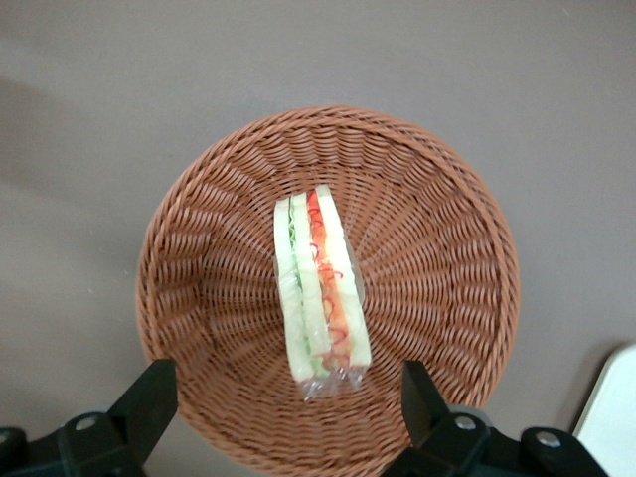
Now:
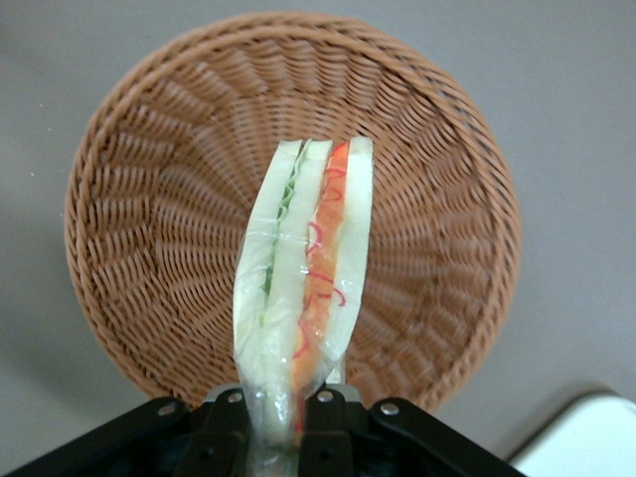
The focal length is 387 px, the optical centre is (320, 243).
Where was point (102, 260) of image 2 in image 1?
[173, 345]
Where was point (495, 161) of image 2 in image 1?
[469, 177]
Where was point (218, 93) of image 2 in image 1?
[240, 184]
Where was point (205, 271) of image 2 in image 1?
[258, 334]
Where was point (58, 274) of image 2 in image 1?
[125, 375]
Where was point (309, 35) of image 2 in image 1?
[306, 123]
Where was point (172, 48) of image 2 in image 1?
[204, 158]
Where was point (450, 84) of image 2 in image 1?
[419, 131]
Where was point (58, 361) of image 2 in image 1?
hidden
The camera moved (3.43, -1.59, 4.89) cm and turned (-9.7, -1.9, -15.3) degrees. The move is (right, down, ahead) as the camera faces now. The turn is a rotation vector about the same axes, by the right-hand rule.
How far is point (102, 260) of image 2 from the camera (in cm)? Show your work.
In image 1: (173, 345)
Lens distortion: small
With the camera's turn undone = (173, 345) rotated by (9.7, 1.9, 15.3) degrees = (178, 238)
Shift in x = 178 - 102 = 76 px
Pixels from centre = 178 - 320 = -142 px
Depth = (focal length * move right - pixels from centre * move ahead) / shift = (387 * 3.43 - (-142) * 4.89) / 76 = (1327.41 - (-694.38)) / 76 = 2021.79 / 76 = 26.6 cm
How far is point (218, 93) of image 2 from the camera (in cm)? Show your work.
In image 1: (240, 184)
Lens distortion: small
With the camera's turn undone = (240, 184) rotated by (9.7, 1.9, 15.3) degrees = (278, 97)
Shift in x = 278 - 218 = 60 px
Pixels from centre = 278 - 320 = -42 px
Depth = (focal length * move right - pixels from centre * move ahead) / shift = (387 * 3.43 - (-42) * 4.89) / 60 = (1327.41 - (-205.38)) / 60 = 1532.79 / 60 = 25.5 cm
